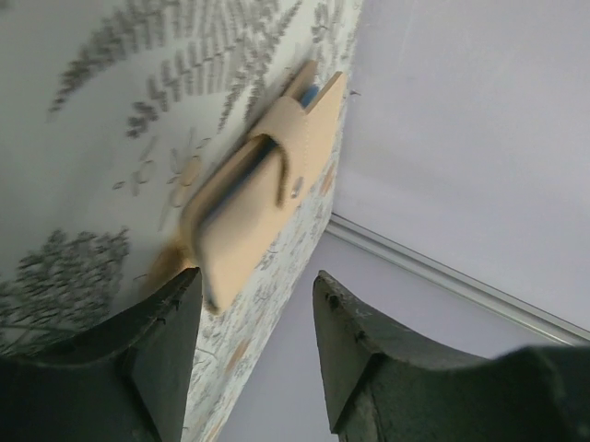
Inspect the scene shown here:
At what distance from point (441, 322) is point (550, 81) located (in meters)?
0.486

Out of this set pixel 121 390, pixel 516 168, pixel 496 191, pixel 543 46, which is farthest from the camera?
pixel 496 191

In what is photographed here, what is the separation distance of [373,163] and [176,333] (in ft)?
1.179

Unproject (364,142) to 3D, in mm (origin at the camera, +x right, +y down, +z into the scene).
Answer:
(67, -77, 396)

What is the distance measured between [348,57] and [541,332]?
57.4cm

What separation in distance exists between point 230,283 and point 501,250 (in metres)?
0.410

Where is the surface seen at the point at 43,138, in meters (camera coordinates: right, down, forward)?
(-0.043, -0.014, 0.064)

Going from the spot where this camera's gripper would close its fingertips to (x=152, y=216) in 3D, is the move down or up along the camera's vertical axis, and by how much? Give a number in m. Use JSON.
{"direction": "up", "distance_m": 0.022}

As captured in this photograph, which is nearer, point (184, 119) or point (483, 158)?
point (184, 119)

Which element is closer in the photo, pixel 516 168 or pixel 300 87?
pixel 300 87

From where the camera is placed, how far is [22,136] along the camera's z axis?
59 mm

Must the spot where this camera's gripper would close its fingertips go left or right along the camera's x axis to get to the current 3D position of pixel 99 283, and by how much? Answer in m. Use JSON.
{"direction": "left", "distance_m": 0.035}

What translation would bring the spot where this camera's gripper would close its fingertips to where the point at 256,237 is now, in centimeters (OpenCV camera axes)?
(-0.1, -1.3, 2.4)

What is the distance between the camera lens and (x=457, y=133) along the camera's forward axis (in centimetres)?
31.4

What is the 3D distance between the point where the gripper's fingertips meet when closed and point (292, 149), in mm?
50

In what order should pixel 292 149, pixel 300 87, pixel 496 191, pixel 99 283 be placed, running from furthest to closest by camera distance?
pixel 496 191 > pixel 300 87 > pixel 292 149 > pixel 99 283

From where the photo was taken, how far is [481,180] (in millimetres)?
361

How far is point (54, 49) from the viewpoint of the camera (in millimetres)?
58

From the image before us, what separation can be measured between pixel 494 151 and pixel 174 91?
285 millimetres

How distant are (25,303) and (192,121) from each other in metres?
0.061

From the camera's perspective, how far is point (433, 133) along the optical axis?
329mm

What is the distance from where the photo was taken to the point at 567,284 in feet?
1.579

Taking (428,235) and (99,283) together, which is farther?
(428,235)

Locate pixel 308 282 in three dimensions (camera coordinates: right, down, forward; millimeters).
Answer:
(20, 102, 665)

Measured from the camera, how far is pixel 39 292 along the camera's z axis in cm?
7.8

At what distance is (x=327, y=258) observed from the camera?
2.219ft

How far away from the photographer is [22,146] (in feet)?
0.197
